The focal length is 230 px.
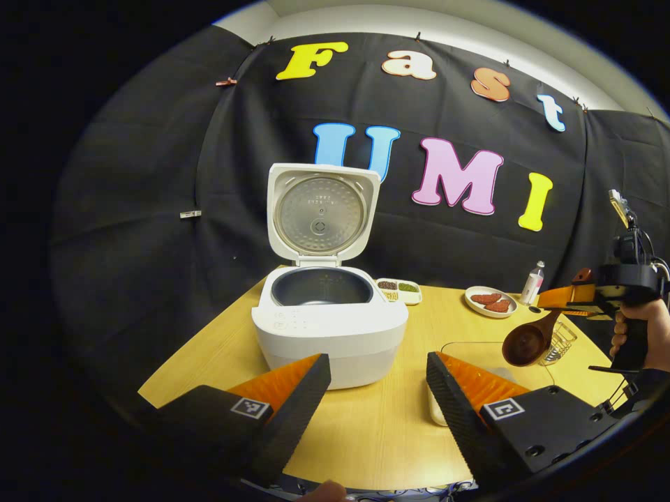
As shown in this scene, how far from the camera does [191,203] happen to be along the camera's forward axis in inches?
31.73

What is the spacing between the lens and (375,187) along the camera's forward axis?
465 millimetres

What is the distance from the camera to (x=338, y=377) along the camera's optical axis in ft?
1.011

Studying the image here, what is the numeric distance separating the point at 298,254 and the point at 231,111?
850 mm

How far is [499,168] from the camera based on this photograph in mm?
652

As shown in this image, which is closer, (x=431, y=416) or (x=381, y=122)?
(x=431, y=416)

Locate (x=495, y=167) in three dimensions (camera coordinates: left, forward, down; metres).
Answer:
(-0.612, 0.654, -0.389)

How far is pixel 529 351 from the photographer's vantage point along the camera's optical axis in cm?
20.2

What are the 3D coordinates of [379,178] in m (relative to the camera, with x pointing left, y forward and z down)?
(-0.091, 0.455, -0.179)

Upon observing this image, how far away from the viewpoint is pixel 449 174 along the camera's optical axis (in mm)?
703

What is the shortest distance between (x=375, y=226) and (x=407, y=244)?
5.62 inches

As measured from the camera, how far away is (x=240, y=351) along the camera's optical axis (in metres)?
0.422

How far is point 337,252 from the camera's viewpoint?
55.7cm

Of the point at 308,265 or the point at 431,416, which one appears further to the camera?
the point at 308,265

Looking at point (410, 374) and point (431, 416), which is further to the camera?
point (410, 374)

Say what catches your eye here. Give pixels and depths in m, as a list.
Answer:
- rice cooker [329,321]: 0.290 m

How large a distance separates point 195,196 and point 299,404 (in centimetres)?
100.9

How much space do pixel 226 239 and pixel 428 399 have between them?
3.167ft
